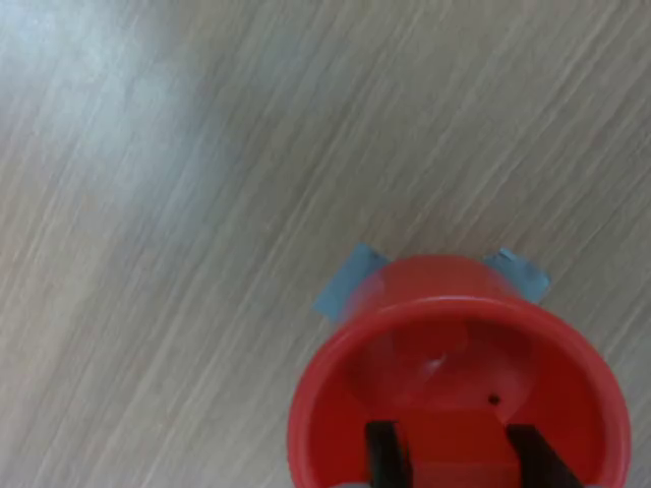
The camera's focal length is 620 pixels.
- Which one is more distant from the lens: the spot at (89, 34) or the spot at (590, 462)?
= spot at (89, 34)
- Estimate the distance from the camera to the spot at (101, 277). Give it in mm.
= 253
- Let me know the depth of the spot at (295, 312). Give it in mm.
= 250
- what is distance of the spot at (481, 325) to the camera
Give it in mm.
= 236
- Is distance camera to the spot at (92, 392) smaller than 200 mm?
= No.
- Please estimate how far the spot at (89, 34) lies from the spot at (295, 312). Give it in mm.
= 130
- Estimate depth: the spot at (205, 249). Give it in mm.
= 246
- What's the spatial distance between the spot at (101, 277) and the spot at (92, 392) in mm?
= 53
